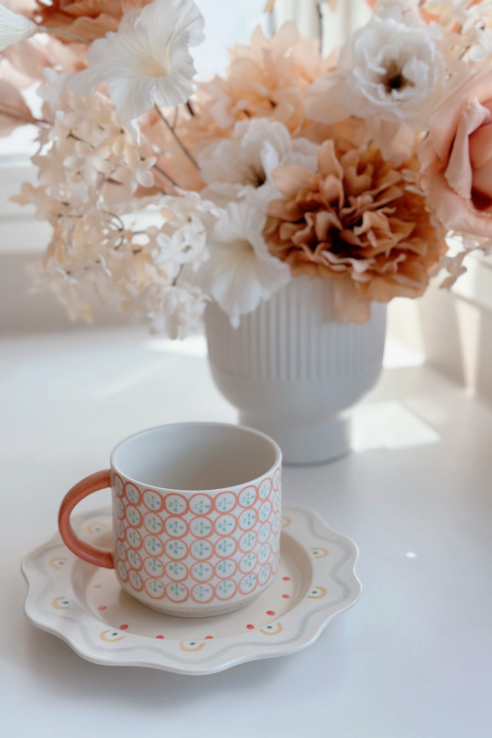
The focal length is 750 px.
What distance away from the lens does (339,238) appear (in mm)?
581

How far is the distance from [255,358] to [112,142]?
0.21 m

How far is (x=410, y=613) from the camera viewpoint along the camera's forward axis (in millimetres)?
473

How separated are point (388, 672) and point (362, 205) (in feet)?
1.06

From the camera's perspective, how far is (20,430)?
0.77 metres

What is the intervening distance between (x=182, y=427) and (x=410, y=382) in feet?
1.49

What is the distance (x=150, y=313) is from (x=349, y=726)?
0.31 meters

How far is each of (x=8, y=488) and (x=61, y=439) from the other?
4.2 inches

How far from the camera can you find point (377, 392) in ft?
2.85

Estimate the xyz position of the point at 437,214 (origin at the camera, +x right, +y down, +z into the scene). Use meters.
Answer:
(0.13, -0.10, 0.51)

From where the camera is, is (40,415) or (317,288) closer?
(317,288)

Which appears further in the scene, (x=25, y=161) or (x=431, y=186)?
(x=25, y=161)

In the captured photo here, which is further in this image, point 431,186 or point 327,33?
point 327,33

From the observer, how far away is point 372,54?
53 cm

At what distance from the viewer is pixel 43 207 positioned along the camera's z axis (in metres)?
0.58

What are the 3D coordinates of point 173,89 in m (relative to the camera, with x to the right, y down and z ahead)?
(-0.04, -0.17, 0.46)

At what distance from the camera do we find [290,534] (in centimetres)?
53

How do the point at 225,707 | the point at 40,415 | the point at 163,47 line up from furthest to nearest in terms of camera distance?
the point at 40,415 > the point at 163,47 > the point at 225,707

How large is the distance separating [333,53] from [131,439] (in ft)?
1.16

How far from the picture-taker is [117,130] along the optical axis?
1.76 feet

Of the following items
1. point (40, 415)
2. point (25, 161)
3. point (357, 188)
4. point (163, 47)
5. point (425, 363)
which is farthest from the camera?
point (25, 161)

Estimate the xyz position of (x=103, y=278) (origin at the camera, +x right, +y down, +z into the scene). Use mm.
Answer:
(-111, -71, 585)

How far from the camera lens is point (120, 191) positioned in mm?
641
